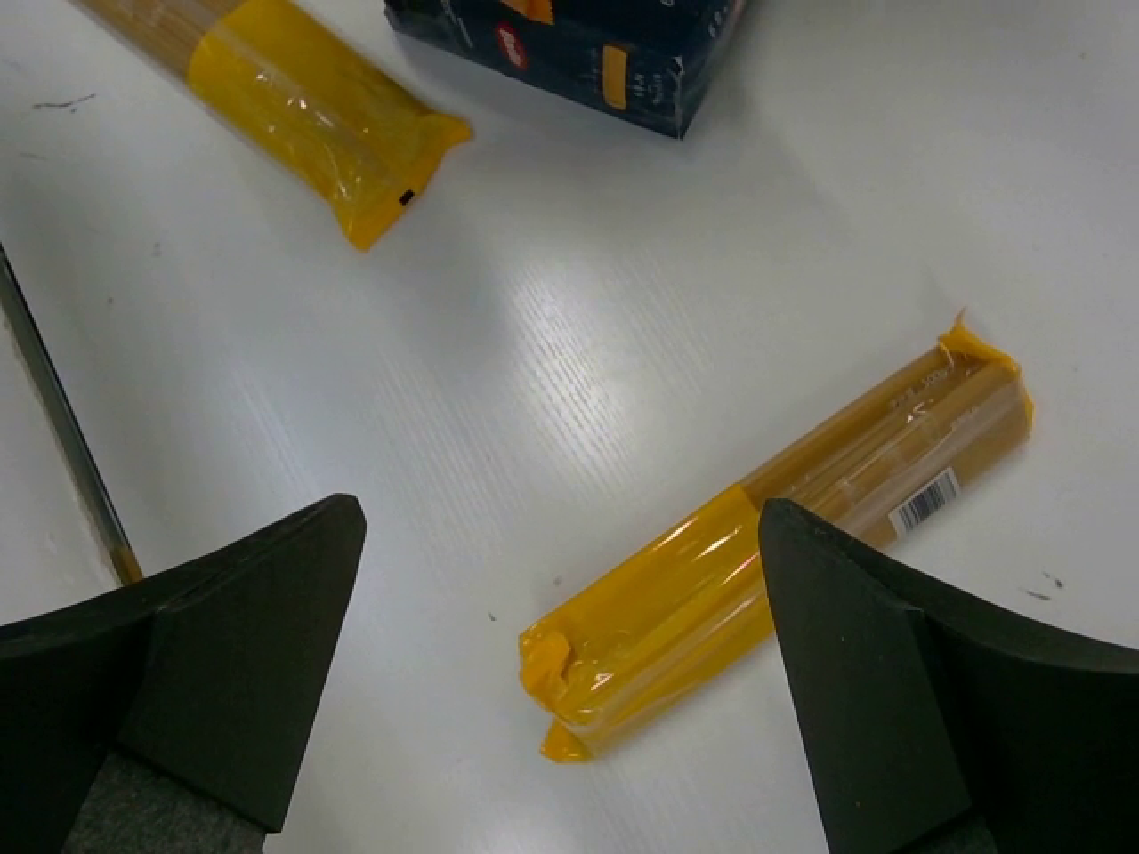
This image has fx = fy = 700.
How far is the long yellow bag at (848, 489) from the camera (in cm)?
31.9
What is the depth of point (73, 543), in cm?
37.9
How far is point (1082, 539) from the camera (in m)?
0.345
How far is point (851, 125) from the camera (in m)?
0.395
